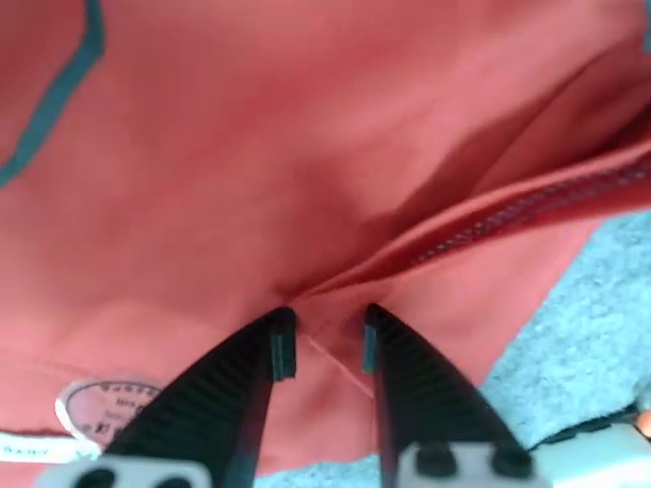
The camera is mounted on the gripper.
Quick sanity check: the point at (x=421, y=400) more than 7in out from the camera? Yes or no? No
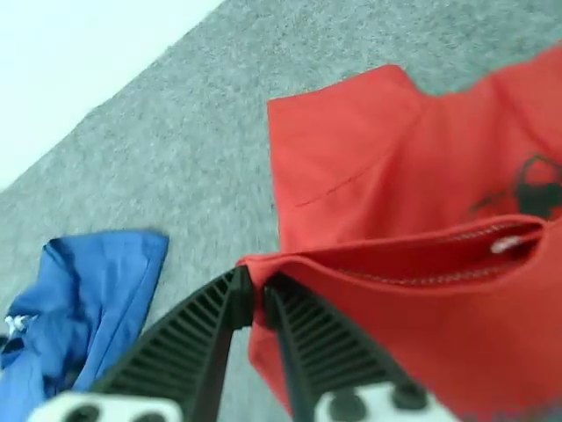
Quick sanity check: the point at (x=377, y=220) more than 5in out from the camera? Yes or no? Yes
